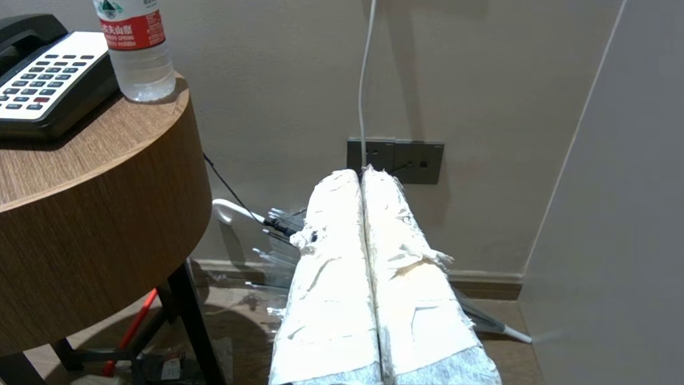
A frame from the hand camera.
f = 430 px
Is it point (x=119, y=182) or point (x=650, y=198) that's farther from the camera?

Of point (x=119, y=182) and point (x=650, y=198), the camera is farther from point (x=650, y=198).

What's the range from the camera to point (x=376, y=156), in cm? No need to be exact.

The z-distance from the camera to point (x=376, y=156) is 80 centimeters.

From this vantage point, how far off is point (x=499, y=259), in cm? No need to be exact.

The depth of point (x=499, y=259) is 96 centimeters.

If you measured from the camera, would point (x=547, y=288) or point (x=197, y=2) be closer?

Between point (x=197, y=2) and point (x=547, y=288), the nearer to the camera turns out to be point (x=197, y=2).

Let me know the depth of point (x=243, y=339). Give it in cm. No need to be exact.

The range from the camera to point (x=243, y=339) is 88 centimeters.

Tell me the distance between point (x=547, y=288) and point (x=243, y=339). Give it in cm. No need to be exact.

Point (x=547, y=288) and point (x=243, y=339) sit about 63 centimeters from each other.

